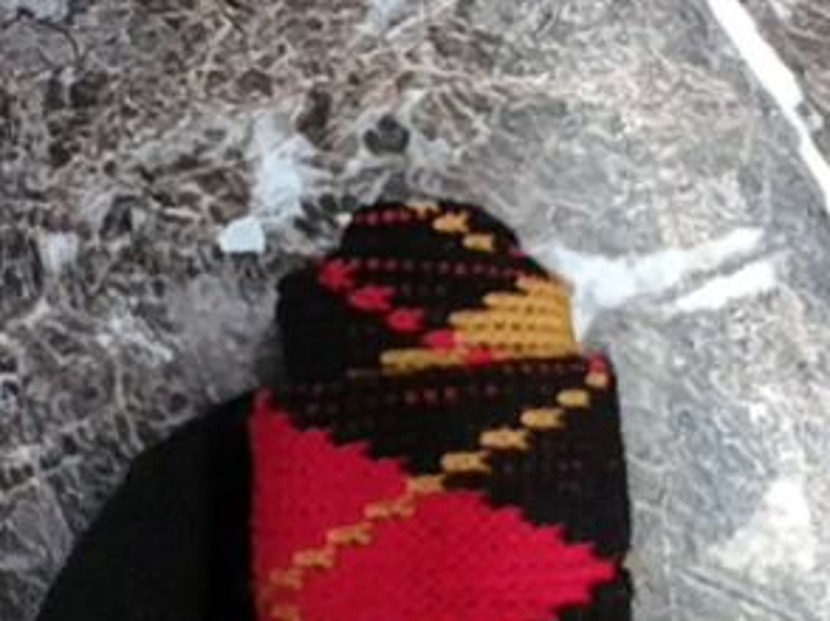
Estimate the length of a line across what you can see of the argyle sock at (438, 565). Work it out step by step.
Actual size ≈ 3.4 cm
Edges: (254, 569), (624, 562)
Apparent size = sqrt((624 - 254)^2 + (569 - 562)^2) = 370 px
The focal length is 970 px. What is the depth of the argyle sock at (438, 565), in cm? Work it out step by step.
Depth = focal length * actual size / apparent size = 970 * 3.4 / 370 = 8.9 cm
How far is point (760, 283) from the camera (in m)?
0.127
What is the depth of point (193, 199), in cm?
12.2
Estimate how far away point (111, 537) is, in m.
0.096
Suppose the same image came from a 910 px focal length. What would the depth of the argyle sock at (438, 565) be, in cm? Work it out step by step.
Depth = focal length * actual size / apparent size = 910 * 3.4 / 370 = 8.4 cm
